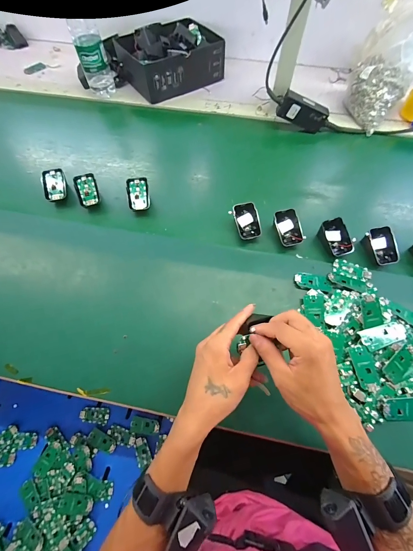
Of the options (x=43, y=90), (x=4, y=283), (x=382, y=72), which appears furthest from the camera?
(x=43, y=90)

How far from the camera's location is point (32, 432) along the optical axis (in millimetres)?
571

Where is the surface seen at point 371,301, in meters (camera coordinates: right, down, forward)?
(0.262, 0.041, 0.413)

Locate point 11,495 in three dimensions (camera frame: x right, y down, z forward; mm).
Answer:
(-392, 442, 523)

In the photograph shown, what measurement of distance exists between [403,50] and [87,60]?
2.272 ft

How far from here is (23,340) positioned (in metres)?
0.420

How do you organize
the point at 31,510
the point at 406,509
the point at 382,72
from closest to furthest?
1. the point at 406,509
2. the point at 31,510
3. the point at 382,72

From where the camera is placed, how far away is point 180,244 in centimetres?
51.0

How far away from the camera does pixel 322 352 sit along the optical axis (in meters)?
0.274

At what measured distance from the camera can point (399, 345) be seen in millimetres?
396

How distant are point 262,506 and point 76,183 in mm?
693

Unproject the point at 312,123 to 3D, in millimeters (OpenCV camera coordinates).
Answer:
(255, -364, 624)

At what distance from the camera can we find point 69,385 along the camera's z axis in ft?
1.309

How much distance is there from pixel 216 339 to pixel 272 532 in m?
0.344

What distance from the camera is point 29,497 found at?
52.0 centimetres

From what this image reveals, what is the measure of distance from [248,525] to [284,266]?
42.3cm

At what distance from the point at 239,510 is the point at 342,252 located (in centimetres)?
48.4

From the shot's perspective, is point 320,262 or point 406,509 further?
point 320,262

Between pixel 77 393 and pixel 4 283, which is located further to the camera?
pixel 4 283

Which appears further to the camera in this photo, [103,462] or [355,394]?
[103,462]

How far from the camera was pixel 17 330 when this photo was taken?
423 millimetres

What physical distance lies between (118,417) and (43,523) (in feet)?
0.691

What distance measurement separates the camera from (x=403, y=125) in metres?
0.649
